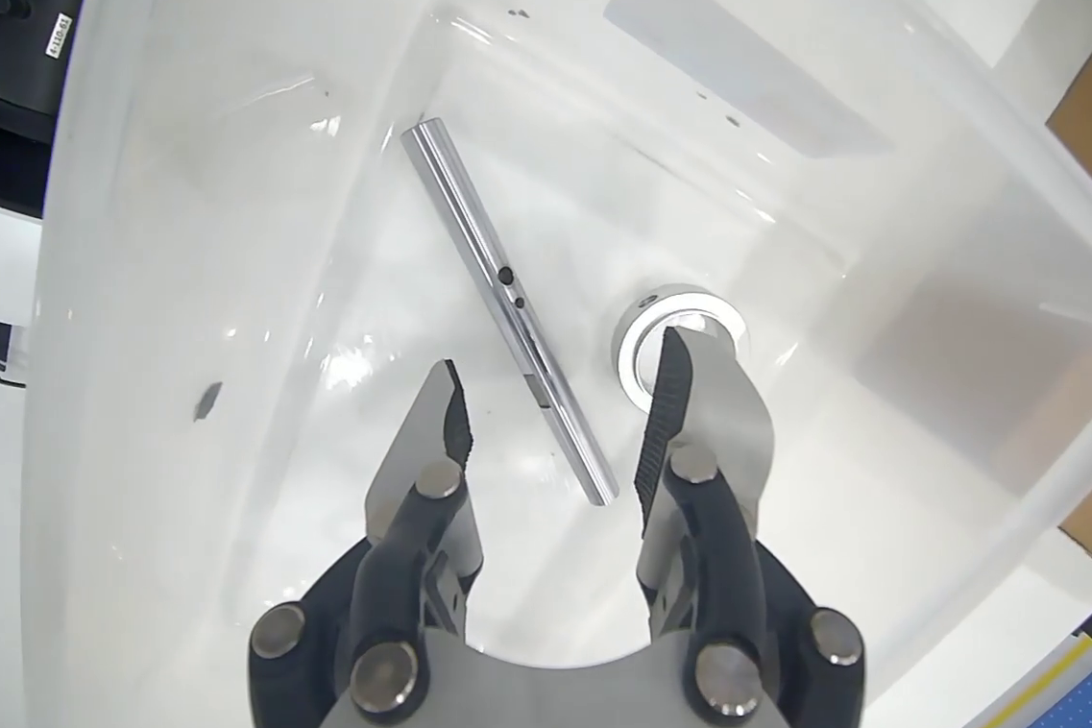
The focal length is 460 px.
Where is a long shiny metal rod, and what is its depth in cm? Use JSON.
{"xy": [499, 298], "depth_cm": 16.6}
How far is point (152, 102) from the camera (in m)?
0.13
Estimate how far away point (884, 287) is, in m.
0.18
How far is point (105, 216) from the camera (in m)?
0.14
